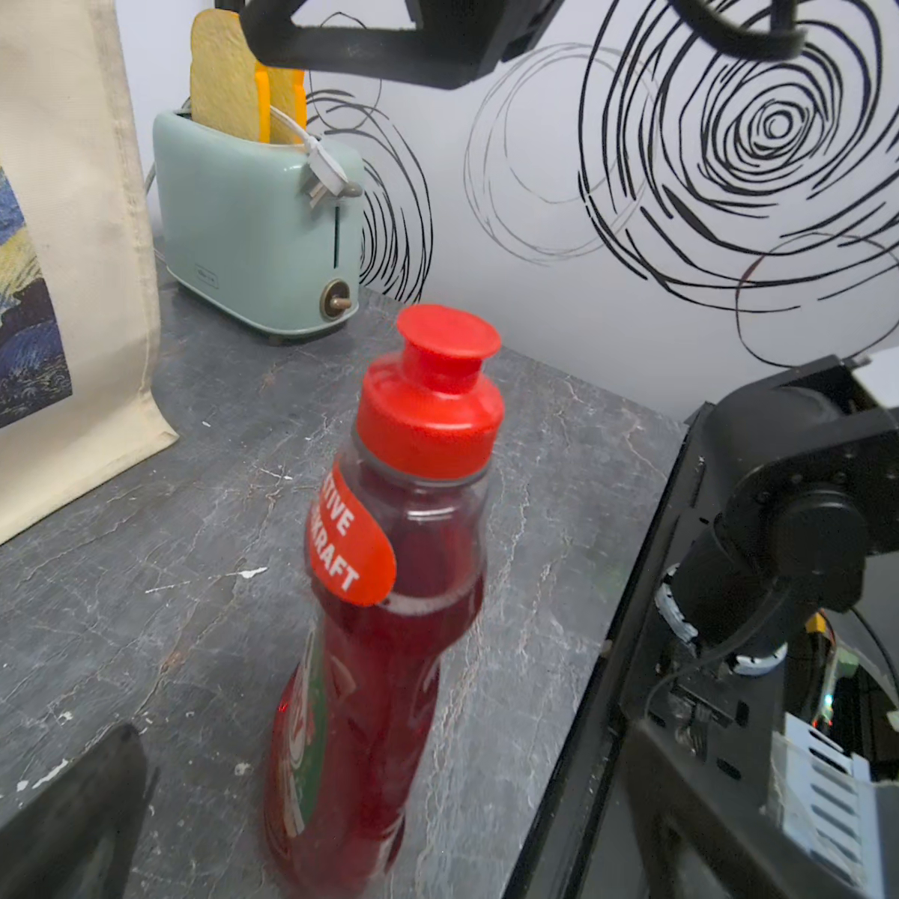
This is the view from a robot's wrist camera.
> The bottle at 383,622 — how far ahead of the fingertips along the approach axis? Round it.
2 centimetres.
